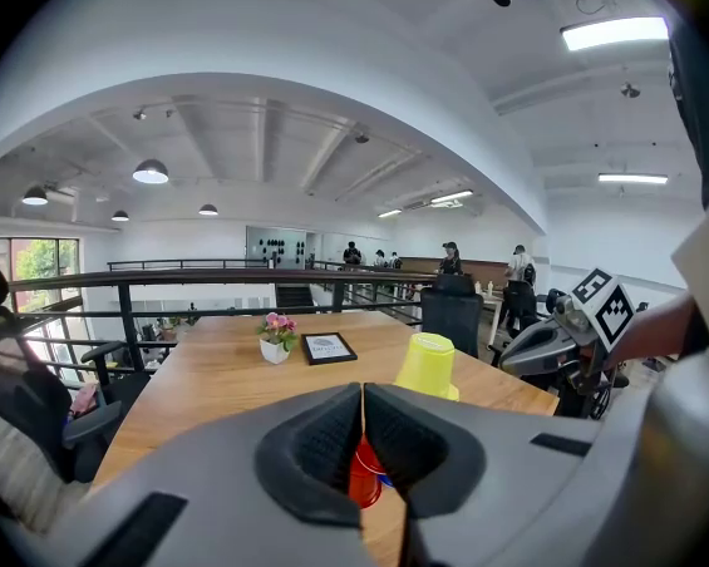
What's the depth to the railing at pixel <206, 277>?
[a] 0.8 m
[b] 2.4 m
[c] 1.4 m
[d] 0.5 m
Answer:
a
How far is point <479, 388> from where the picture was taken?
[a] 0.4 m
[b] 0.9 m
Answer:
a
Check whether point <496, 394> lies at a greater depth than point <496, 169>.
[a] Yes
[b] No
Answer:
b
How far back from the lens is point <402, 191>?
[a] 8.1 m
[b] 5.1 m
Answer:
b
Is point <285, 379> further away from the camera than point <282, 233>?
[a] Yes
[b] No
Answer:
b
What's the range from the camera to point <507, 233>?
[a] 3.7 m
[b] 2.6 m
Answer:
a
How far is it from the railing at pixel <206, 277> over to point <285, 379>?
[a] 0.8 m
[b] 1.3 m
Answer:
a
So how far is point <282, 233> from point <496, 169>?
[a] 10.5 m
[b] 5.6 m
Answer:
b
